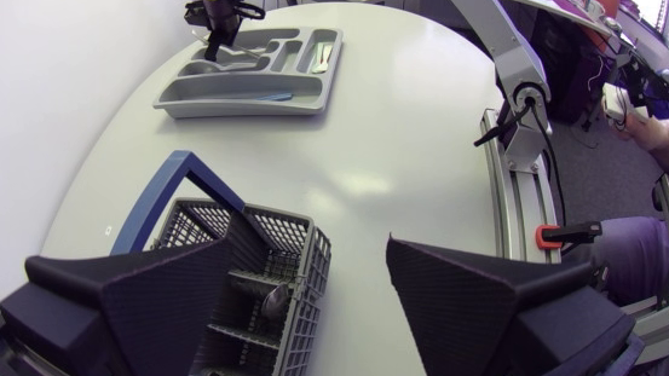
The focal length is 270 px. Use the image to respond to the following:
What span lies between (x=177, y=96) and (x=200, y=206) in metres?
0.408

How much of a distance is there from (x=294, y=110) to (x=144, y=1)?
71.7 cm

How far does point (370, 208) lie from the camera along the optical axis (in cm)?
35.4

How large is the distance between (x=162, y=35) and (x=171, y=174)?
34.94 inches

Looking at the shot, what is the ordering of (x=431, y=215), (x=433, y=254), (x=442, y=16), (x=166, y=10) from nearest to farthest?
(x=433, y=254) < (x=431, y=215) < (x=166, y=10) < (x=442, y=16)

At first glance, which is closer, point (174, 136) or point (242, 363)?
point (242, 363)

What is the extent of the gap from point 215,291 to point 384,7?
2.772 feet

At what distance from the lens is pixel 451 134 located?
40.4 cm

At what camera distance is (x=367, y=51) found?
55.0 cm

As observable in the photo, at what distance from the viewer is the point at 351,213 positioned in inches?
13.95

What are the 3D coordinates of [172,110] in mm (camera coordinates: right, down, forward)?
(-328, -156, 472)

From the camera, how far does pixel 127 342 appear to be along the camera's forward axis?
38 mm

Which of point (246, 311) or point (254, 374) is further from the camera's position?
point (246, 311)

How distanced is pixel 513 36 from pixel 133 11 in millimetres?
944

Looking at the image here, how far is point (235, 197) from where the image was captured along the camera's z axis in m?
0.218

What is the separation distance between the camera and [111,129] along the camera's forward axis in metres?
0.533

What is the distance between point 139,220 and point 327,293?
230 mm

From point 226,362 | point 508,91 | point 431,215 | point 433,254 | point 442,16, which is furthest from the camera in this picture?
point 442,16

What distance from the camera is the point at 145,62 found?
65.3cm

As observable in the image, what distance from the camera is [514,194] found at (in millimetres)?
305

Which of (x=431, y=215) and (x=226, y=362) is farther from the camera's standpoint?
(x=431, y=215)

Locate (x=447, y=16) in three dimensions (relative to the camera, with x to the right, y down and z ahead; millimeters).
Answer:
(928, -1330, 1731)

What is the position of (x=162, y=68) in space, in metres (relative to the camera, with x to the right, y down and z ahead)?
(-0.519, -0.365, 0.659)
